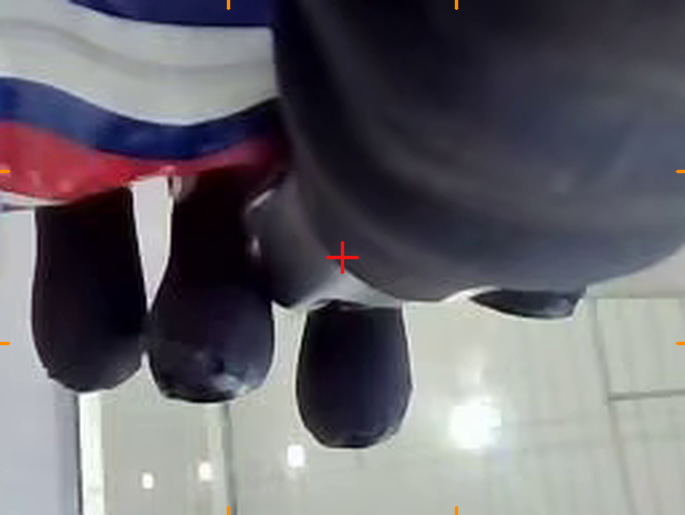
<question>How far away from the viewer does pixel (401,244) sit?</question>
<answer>7.8 cm</answer>
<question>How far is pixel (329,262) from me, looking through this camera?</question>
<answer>9.7 cm</answer>
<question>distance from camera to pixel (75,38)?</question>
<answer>8.1 cm</answer>
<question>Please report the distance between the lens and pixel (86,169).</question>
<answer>9.5 cm</answer>
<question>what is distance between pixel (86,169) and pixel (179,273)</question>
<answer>2.0 cm</answer>
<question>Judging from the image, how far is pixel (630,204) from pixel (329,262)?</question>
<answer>3.8 cm</answer>
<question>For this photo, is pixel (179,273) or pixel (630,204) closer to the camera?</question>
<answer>pixel (630,204)</answer>
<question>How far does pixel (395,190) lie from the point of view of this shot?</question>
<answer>7.2 cm</answer>
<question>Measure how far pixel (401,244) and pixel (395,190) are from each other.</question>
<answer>0.8 cm</answer>
